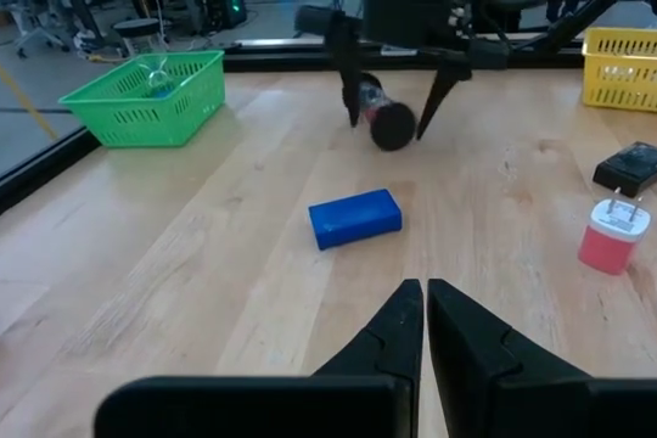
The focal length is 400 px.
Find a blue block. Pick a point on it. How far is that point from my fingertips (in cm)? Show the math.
Where the fingertips would meet: at (420, 291), depth ~ 11.0 cm
Blue block: at (360, 217), depth ~ 27.6 cm
Ahead = object depth - fingertip depth = 27.6 - 11.0 = 16.6 cm
Right of the fingertips ~ -2.6 cm
Down from the fingertips ~ -2.3 cm
Distance = sqrt(ahead**2 + right**2 + down**2) = sqrt(16.6**2 + (-2.6)**2 + (-2.3)**2) = 17.0 cm
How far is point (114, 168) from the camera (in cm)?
38.4
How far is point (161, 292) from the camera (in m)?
0.25
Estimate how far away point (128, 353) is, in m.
0.22
